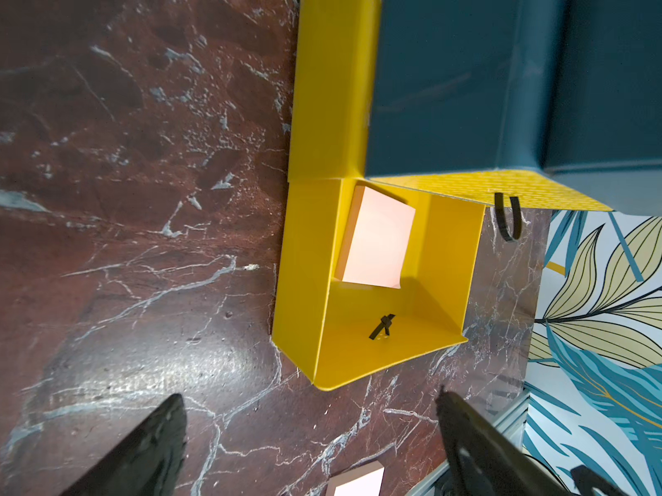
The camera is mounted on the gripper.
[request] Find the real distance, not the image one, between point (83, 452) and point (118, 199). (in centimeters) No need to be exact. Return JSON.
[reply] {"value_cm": 13}
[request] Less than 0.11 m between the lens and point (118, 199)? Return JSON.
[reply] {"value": false}
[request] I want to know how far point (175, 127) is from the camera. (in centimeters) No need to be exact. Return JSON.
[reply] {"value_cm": 15}
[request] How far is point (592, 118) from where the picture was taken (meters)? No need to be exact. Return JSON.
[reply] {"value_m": 0.08}
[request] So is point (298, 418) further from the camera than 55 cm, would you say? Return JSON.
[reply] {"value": false}
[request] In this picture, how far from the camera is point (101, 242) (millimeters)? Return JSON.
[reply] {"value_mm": 138}
